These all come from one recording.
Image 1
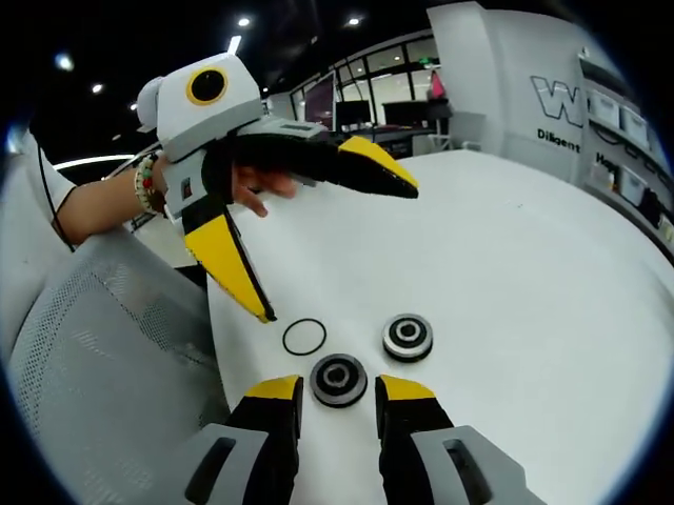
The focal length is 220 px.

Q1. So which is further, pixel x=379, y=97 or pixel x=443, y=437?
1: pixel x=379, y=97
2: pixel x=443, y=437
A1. 1

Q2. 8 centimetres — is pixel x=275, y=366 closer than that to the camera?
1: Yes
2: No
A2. 2

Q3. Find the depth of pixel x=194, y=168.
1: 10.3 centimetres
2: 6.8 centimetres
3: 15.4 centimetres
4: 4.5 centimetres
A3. 1

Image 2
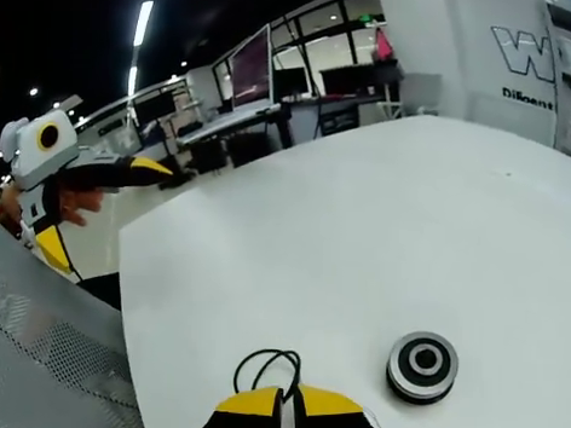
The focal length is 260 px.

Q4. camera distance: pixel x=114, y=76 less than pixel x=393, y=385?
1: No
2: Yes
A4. 1

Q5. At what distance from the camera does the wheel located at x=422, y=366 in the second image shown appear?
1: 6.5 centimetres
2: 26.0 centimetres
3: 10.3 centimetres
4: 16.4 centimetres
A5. 3

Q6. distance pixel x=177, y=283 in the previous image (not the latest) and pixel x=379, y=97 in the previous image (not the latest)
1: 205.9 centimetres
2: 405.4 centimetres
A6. 2

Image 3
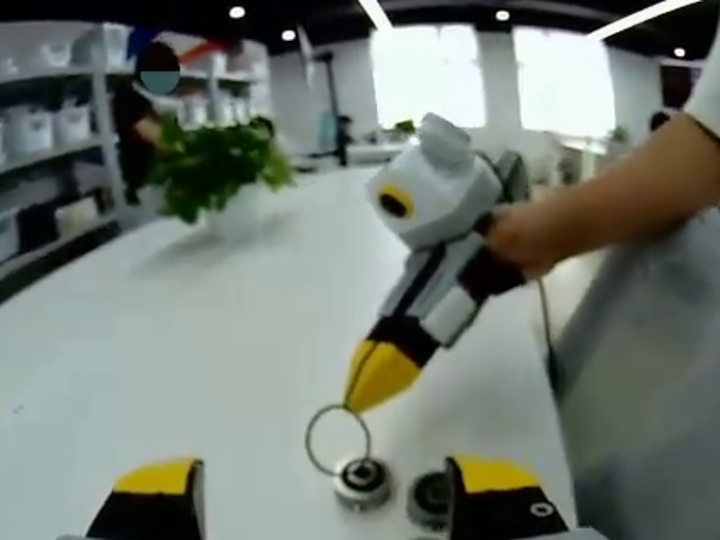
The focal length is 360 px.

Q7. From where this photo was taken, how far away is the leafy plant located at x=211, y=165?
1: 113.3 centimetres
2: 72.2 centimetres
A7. 2

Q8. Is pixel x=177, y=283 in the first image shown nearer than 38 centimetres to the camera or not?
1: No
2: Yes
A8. 2

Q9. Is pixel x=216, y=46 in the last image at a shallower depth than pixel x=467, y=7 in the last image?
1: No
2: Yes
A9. 2

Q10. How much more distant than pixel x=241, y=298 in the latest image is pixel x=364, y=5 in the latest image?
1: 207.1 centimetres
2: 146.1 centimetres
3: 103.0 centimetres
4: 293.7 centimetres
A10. 4

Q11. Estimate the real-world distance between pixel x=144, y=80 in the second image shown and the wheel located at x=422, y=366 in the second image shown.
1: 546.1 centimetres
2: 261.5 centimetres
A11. 1

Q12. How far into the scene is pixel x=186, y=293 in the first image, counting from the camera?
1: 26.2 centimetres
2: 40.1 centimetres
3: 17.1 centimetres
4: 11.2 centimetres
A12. 1

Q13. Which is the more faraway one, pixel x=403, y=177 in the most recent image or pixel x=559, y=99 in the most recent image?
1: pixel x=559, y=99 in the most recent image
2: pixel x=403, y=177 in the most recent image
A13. 1

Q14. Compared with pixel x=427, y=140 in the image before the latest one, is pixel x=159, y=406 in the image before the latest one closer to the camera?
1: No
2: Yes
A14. 2

